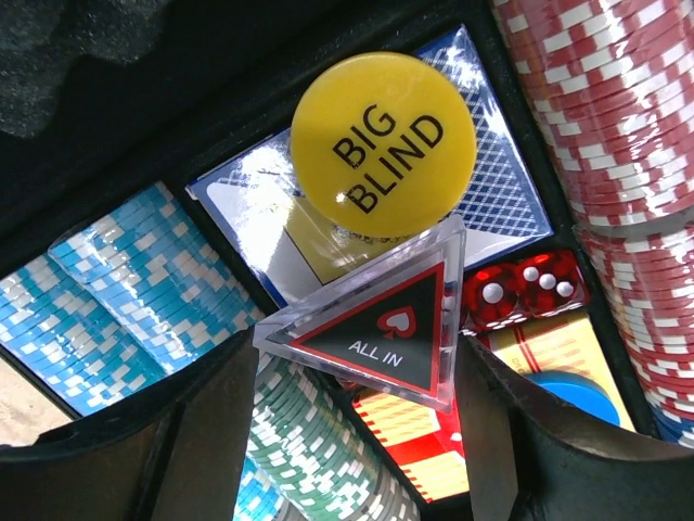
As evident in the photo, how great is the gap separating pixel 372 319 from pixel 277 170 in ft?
0.169

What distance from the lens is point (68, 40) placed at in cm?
9.9

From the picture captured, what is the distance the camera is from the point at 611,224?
0.377ft

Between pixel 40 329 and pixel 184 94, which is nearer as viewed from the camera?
pixel 184 94

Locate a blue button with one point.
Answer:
[576,393]

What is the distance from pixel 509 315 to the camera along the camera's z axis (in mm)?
147

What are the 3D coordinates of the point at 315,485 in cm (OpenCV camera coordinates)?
(-1.2, 8.3, 17.3)

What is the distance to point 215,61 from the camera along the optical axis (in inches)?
4.48

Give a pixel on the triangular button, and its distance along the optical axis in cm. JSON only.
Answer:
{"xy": [381, 326], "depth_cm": 13.8}

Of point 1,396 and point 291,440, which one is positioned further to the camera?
point 1,396

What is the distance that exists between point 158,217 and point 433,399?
102 millimetres

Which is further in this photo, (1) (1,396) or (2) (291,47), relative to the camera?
(1) (1,396)

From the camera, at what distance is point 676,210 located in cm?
10.6

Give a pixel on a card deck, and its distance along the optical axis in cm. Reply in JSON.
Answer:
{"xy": [505, 195], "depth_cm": 13.0}

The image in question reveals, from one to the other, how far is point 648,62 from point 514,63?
3.0 cm

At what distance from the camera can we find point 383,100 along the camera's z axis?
0.118 metres

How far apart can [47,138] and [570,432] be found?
14.0cm

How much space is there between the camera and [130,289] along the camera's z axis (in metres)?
0.140

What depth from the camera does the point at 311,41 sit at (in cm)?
11.0

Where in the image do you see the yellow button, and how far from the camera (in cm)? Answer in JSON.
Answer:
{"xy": [383, 141], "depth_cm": 12.3}

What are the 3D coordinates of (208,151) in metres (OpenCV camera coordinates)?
(-0.039, -0.031, 0.138)
